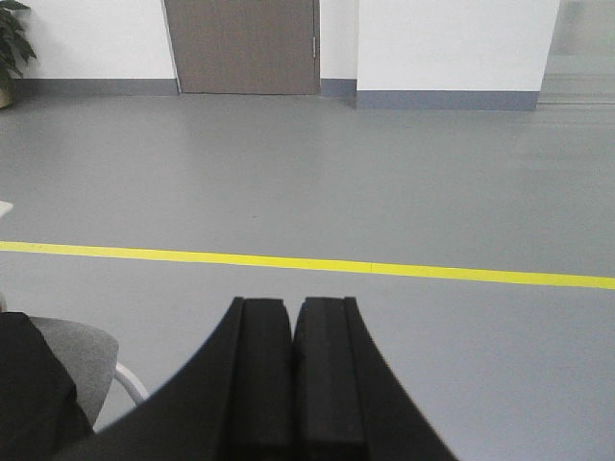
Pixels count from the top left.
[request] What's the camera depth reading for the brown door at x=242, y=45, in centimeters?
[reply] 292
[request] Find the distance between the spot at x=532, y=390 and the camera. In centimeters, please.
[reply] 112
[request] Taking depth into account, what's the distance between the spot at x=441, y=164 and the brown door at x=242, y=45, in centimeters?
[reply] 150
